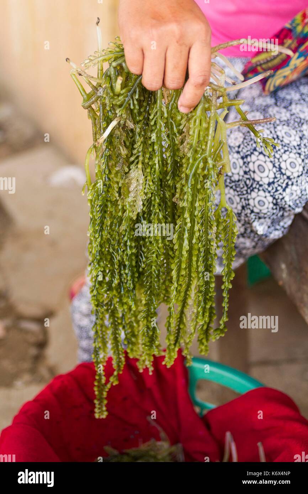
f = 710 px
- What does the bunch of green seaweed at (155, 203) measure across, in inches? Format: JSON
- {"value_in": 5.1}
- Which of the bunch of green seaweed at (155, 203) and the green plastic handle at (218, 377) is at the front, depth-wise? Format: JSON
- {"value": "bunch of green seaweed"}
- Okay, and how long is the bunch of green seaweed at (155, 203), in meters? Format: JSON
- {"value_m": 0.335}
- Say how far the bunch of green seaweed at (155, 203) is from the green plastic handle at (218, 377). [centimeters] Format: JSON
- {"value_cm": 32.1}
